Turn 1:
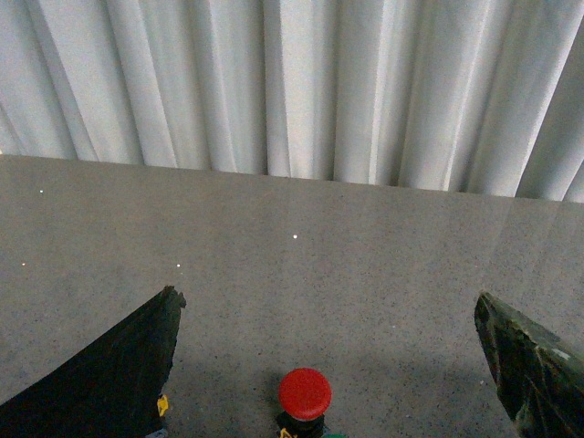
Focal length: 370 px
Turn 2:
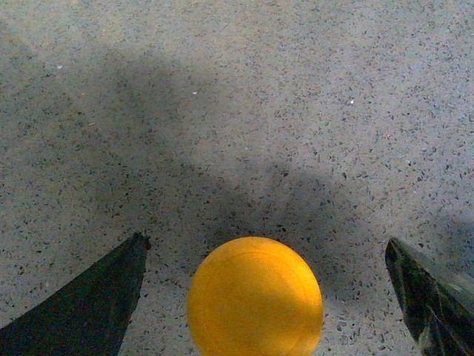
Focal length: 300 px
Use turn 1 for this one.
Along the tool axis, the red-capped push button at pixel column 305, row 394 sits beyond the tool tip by 84 millimeters.
